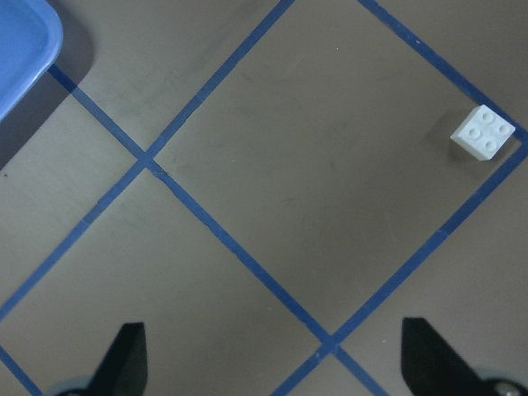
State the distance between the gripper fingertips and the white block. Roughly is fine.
The white block is located 27 cm from the end effector's fingertips.
